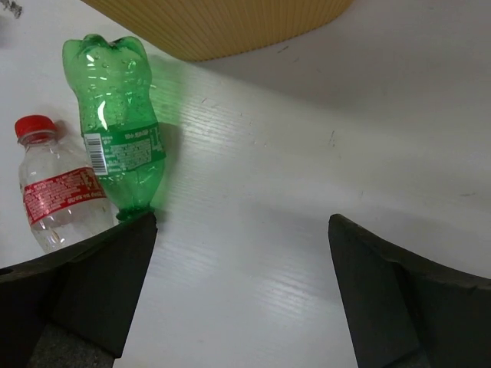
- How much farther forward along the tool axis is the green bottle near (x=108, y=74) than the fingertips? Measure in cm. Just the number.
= 11.4
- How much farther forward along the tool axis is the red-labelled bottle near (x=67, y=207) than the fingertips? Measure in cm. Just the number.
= 5.3
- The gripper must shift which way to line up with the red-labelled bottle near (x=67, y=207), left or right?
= left
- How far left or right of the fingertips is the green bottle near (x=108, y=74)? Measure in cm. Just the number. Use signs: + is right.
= -9.8
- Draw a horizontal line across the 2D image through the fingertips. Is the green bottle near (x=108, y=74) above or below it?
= above
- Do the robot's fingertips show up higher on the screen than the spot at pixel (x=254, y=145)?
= no
